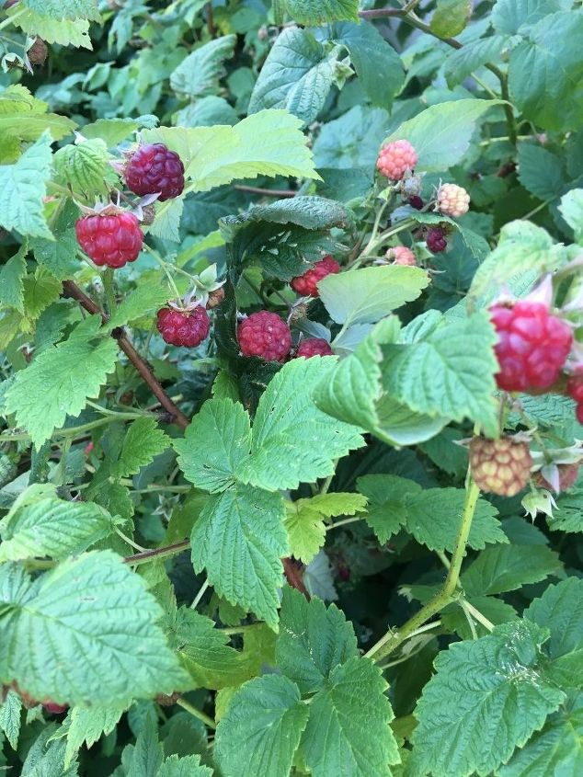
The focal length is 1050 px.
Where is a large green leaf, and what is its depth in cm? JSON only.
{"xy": [244, 548], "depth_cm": 31.4}
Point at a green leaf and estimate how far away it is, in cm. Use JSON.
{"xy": [239, 149], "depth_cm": 36.3}
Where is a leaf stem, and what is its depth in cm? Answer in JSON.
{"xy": [447, 586], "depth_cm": 31.7}
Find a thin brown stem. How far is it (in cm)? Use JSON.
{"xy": [131, 354], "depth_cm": 35.5}
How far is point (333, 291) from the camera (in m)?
0.36
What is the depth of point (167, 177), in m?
0.34
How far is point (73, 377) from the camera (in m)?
0.33
